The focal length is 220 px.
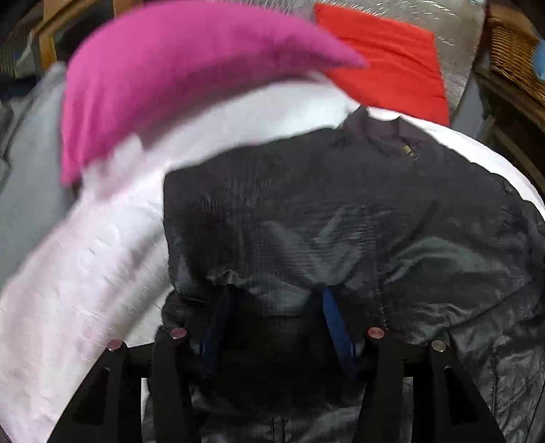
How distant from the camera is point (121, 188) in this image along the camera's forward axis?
0.219m

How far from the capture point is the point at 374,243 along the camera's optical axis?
0.448 feet

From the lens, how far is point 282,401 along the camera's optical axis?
0.254ft

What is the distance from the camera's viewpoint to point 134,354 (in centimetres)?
5.8

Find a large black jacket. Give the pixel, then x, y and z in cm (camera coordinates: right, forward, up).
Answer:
(347, 210), at (5.3, 15.0, 0.8)

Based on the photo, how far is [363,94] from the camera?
46.1 centimetres

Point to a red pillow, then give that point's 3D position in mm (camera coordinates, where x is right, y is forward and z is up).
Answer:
(383, 61), at (311, 450, 461)

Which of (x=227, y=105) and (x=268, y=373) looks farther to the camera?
(x=227, y=105)

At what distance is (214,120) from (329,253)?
26.0 centimetres

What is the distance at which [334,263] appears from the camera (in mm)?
127

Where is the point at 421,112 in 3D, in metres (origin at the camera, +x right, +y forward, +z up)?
(0.424, 0.474, 0.321)

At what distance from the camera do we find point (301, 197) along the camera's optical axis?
156 mm

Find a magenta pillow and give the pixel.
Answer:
[173,65]

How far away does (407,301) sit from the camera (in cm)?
11.5

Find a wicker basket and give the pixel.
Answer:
(521, 58)

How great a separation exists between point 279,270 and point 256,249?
1.9 centimetres

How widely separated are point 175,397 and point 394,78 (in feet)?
2.335

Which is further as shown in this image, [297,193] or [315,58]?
[315,58]

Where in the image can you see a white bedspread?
(75, 275)

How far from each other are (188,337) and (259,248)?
0.072 m

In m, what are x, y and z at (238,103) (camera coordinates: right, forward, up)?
(-0.052, 0.297, 0.178)

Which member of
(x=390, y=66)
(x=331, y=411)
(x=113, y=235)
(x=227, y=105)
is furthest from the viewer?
(x=390, y=66)
